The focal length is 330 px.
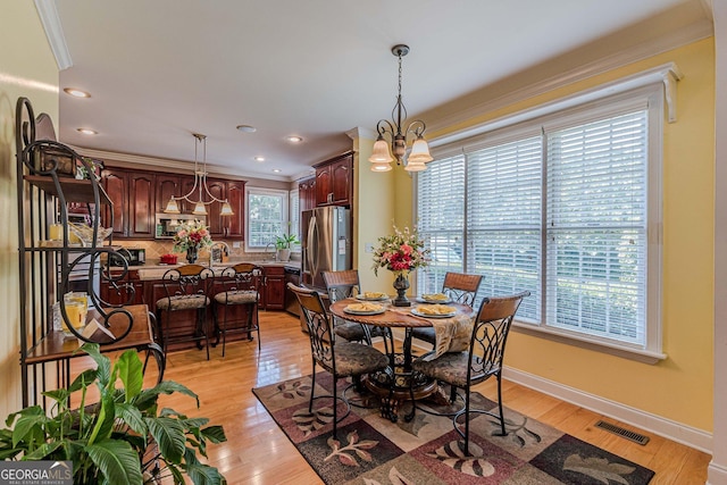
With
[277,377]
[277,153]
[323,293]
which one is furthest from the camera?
[277,153]

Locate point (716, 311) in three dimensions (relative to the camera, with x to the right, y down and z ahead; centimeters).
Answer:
(188, 37, 177)

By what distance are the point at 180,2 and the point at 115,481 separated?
2427 mm

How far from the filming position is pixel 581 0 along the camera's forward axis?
199 centimetres

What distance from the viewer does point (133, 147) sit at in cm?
504

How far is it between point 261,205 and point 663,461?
6.73m

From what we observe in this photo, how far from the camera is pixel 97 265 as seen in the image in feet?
12.6

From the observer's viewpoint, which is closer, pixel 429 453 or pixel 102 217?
pixel 429 453

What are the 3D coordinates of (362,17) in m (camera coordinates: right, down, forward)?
(0.00, -1.45, 2.14)

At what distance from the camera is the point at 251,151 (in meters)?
5.28

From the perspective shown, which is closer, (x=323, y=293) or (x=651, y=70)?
(x=651, y=70)

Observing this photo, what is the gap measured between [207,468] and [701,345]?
9.36 ft

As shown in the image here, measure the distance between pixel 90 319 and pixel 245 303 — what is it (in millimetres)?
2433

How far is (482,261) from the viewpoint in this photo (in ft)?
11.3

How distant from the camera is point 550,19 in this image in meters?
2.17

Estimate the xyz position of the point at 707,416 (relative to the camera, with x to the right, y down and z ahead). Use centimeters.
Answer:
(216, 109, 209)

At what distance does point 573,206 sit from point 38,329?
3614 millimetres

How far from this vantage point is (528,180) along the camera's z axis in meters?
3.04

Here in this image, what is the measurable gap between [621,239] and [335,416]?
243cm

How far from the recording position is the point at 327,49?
2.49 metres

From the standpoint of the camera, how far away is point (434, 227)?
3.94 meters

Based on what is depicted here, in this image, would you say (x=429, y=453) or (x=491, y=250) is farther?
(x=491, y=250)

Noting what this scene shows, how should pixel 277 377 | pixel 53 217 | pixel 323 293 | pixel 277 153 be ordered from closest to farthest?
pixel 53 217, pixel 277 377, pixel 323 293, pixel 277 153
